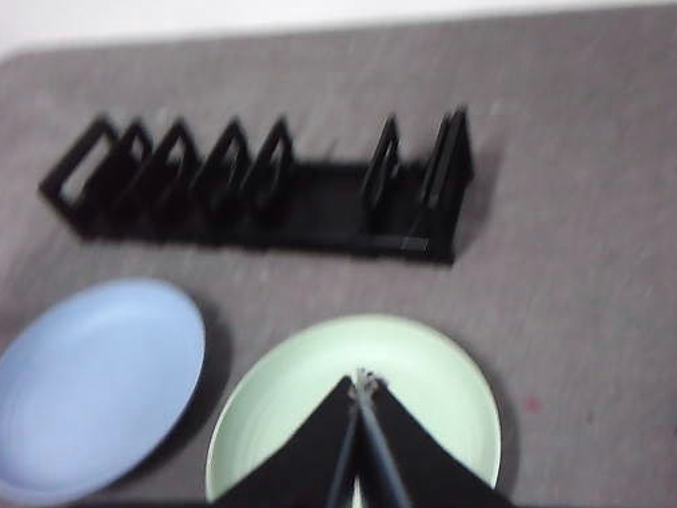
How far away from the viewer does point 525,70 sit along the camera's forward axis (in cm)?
65.3

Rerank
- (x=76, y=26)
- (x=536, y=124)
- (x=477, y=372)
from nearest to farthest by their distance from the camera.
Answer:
(x=477, y=372), (x=536, y=124), (x=76, y=26)

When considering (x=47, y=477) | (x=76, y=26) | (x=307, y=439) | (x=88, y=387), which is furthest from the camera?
(x=76, y=26)

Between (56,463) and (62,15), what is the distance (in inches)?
30.00

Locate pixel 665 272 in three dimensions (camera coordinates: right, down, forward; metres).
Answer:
(0.246, 0.014, 0.445)

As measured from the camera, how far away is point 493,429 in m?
0.383

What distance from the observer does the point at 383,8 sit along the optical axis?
79.6cm

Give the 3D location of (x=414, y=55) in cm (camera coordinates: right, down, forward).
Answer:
(9.2, -23.8, 73.0)

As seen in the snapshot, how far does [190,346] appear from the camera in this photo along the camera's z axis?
509 millimetres

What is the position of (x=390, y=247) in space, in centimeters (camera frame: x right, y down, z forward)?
(4.5, -0.5, 51.7)

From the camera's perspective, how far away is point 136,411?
1.610 ft

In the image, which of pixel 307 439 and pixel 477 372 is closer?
pixel 307 439

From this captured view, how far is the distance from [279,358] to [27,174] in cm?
49.3

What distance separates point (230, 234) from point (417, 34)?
1.232ft

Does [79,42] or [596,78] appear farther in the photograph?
[79,42]

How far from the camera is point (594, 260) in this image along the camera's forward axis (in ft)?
1.541

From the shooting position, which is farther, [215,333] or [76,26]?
[76,26]

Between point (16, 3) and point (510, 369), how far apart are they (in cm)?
96.3

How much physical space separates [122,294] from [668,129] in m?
0.518

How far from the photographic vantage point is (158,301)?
21.46 inches

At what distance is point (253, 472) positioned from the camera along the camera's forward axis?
0.088m

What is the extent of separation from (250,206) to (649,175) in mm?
349

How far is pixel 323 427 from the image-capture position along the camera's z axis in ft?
0.336
